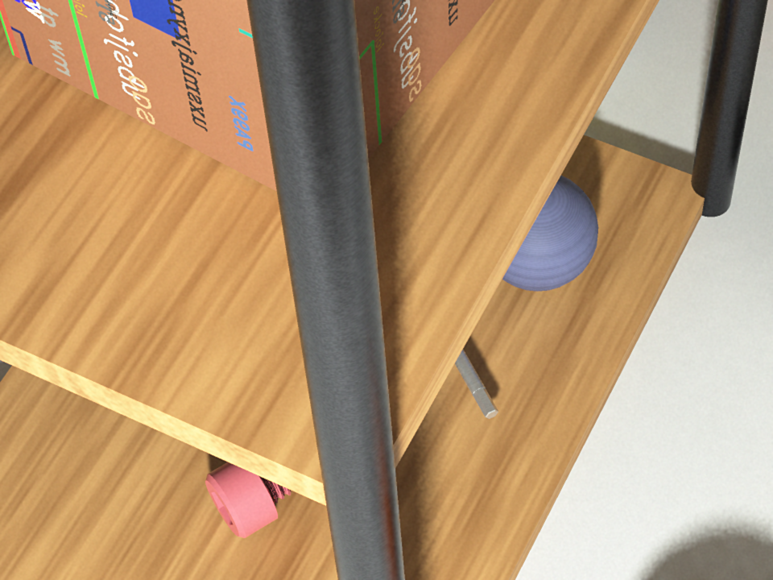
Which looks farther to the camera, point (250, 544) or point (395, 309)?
point (250, 544)

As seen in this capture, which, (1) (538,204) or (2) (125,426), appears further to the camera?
(2) (125,426)

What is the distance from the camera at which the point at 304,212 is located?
1.058ft

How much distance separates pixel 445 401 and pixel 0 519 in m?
0.159

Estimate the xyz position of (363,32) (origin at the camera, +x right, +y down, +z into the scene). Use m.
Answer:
(-0.005, -0.059, 0.442)

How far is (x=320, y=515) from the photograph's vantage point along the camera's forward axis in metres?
0.656

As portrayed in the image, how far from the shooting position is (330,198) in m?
0.319

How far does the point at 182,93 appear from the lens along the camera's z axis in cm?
46.5

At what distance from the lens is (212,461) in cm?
66.9

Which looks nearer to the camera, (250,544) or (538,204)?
(538,204)

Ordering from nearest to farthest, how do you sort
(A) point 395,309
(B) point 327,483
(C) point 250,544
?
1. (B) point 327,483
2. (A) point 395,309
3. (C) point 250,544

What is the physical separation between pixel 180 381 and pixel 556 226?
248 mm

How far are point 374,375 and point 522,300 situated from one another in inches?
13.00

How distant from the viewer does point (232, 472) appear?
0.639m

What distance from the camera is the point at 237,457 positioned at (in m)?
0.444

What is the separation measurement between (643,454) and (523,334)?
60 millimetres

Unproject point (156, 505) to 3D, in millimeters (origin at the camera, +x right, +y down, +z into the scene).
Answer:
(-79, 74, 661)

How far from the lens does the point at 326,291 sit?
1.122 feet

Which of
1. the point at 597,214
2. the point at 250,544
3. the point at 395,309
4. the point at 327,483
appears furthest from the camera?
the point at 597,214

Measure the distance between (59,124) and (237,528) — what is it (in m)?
0.193

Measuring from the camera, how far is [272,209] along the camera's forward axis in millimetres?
474

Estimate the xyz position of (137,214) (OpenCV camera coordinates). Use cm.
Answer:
(-6.1, -1.8, 47.4)

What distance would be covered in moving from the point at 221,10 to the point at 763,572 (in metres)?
0.318
